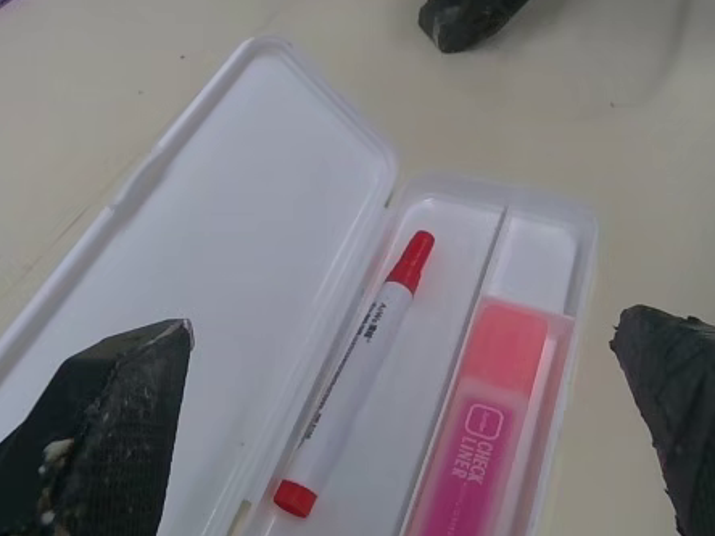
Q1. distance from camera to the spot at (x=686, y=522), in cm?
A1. 8.2

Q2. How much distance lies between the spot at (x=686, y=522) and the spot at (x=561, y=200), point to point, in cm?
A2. 21.7

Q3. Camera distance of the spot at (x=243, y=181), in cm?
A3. 23.8

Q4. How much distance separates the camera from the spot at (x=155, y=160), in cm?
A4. 21.3

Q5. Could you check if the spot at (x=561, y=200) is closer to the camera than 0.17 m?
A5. No.

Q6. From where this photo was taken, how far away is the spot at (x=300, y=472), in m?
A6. 0.211

